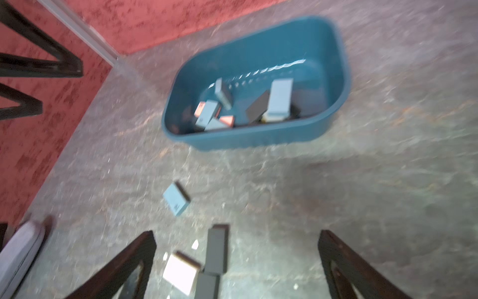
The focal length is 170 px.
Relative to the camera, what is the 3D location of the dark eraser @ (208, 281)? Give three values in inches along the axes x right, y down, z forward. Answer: (-1.2, 5.6, 7.4)
